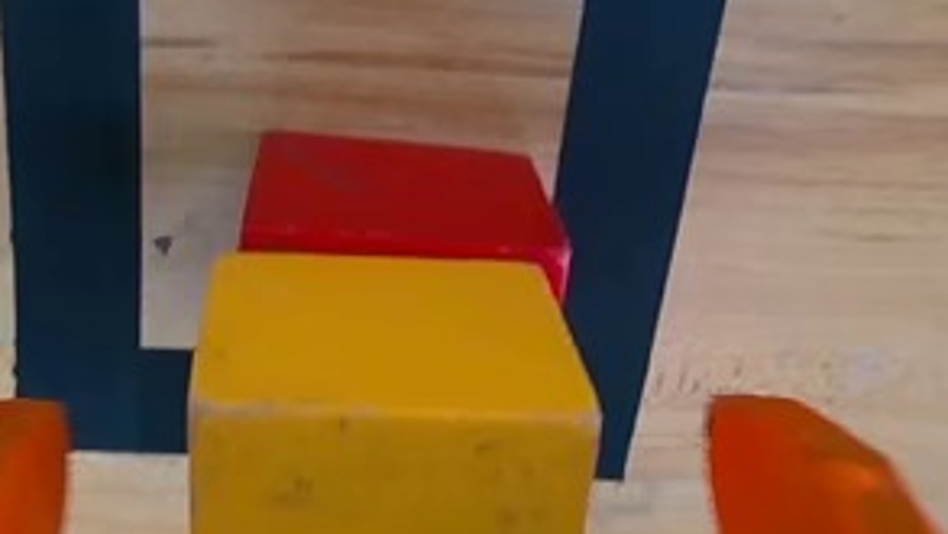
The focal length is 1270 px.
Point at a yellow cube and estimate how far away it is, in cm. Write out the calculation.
Position in the image: (393, 412)
Edge pixels: (192, 487), (586, 502)
Apparent size = √((586 - 192)² + (502 - 487)²) = 394 px
Real size ≈ 3.8 cm
Distance from the camera = focal length × real size / apparent size = 1270 × 3.8 / 394 = 12.2 cm
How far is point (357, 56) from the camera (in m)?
0.181
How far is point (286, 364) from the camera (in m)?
0.125
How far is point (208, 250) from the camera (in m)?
0.195
